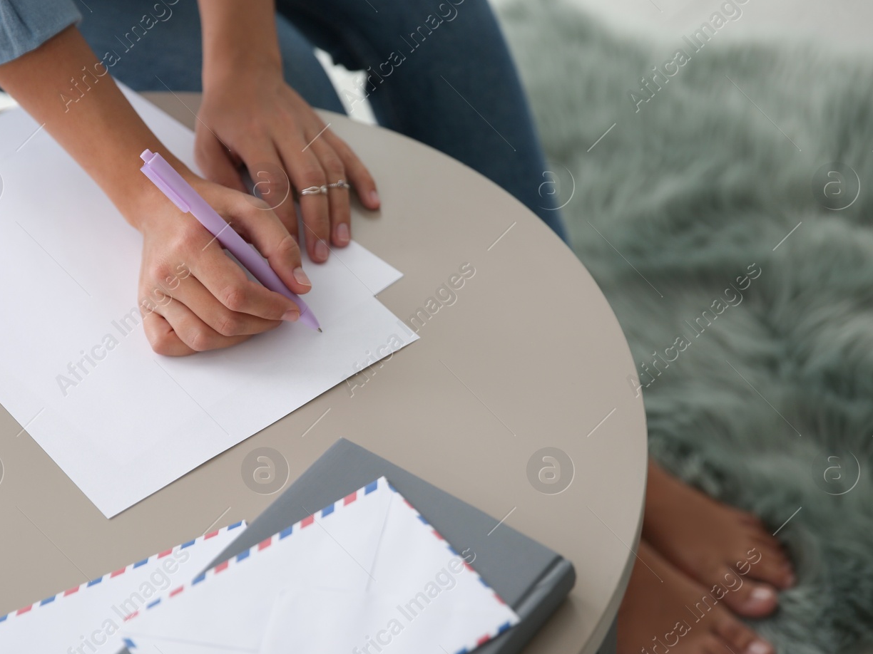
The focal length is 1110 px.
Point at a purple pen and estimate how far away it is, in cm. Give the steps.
Position in the image: (220, 229)
Edges: (143, 154), (320, 327)
Apparent span = √((320 − 143)² + (327 − 154)²) = 248 px
Physical span ≈ 13.3 cm
Depth = focal length × physical span / apparent span = 1110 × 13.3 / 248 = 59.5 cm
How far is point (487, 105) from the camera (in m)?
0.833
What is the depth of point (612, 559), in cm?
51.2
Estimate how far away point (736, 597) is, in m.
0.858
